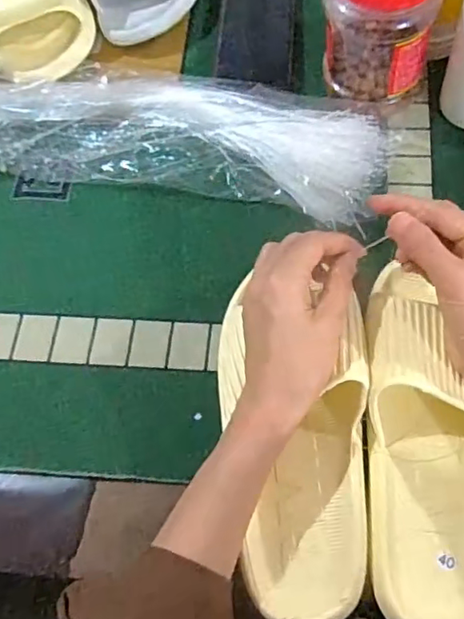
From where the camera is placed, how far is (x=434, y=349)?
0.367m

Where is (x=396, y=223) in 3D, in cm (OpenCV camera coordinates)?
(10.7, -5.4, 34.7)

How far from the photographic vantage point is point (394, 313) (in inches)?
15.29

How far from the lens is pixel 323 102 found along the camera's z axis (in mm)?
521

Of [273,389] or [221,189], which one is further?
[221,189]

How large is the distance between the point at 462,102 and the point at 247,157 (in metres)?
0.193

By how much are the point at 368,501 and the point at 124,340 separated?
0.742 feet

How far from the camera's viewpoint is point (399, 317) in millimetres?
384

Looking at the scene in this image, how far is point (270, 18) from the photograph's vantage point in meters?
0.574

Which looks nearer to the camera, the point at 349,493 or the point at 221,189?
the point at 349,493

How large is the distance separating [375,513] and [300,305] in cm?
15.0

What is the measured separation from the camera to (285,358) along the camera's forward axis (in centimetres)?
34.5

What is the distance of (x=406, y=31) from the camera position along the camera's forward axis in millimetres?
451

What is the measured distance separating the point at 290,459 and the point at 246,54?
39.5 cm

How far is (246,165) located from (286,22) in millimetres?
179

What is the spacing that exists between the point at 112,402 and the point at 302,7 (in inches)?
17.24

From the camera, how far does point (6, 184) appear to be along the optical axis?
546mm

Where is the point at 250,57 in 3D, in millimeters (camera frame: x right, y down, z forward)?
(22, -246, 560)

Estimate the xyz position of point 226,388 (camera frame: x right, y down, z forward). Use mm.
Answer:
(-1, 59, 414)

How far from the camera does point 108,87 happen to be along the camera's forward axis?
0.546 m
